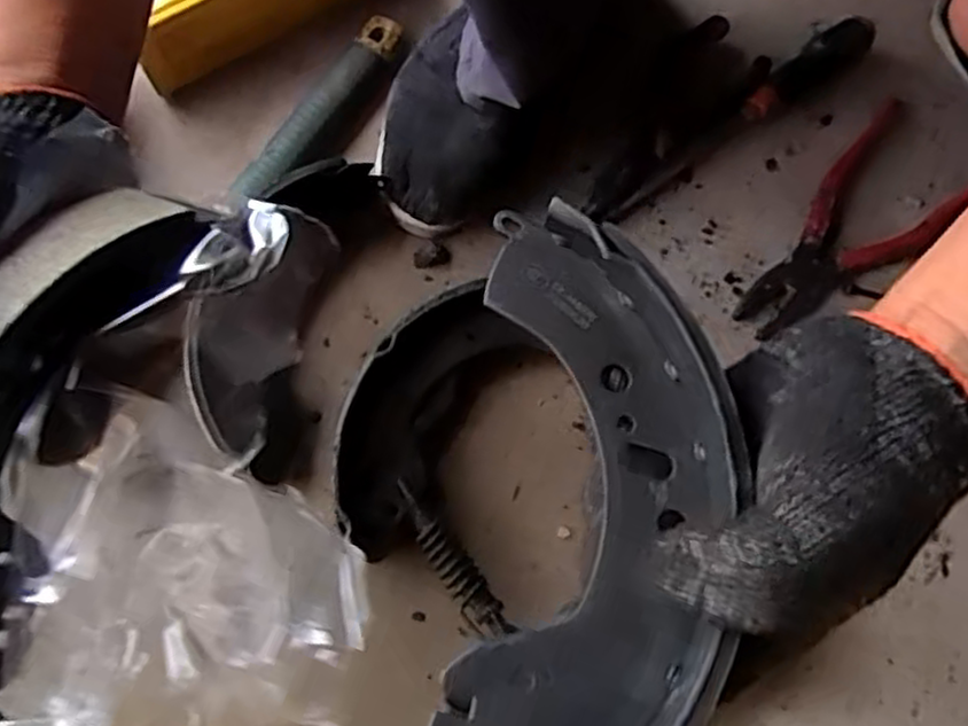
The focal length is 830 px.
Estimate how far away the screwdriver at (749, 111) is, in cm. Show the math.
Edges: (599, 216), (872, 23)
Actual span across the line of sight ≈ 22.9 cm
Span in the image = √((872 - 599)² + (216 - 23)²) = 334 px
Depth = focal length × actual span / span in the image = 830 × 22.9 / 334 = 56.9 cm
